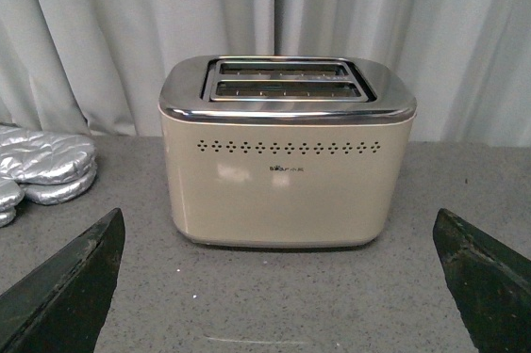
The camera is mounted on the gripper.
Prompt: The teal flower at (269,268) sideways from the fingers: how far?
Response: The camera can't see the teal flower from here.

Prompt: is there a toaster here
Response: Yep

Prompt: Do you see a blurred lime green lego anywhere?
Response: Nope

